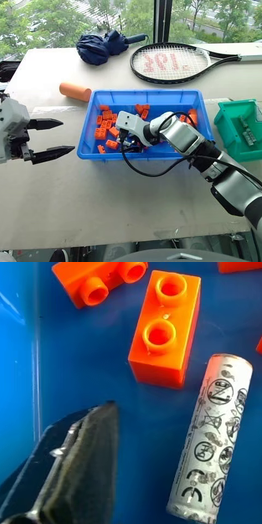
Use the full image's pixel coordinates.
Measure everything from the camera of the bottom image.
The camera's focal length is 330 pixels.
**How long does the silver battery at [213, 436] measure from end to end? Give it in cm. Roughly is fine. Spell it out.**
five centimetres

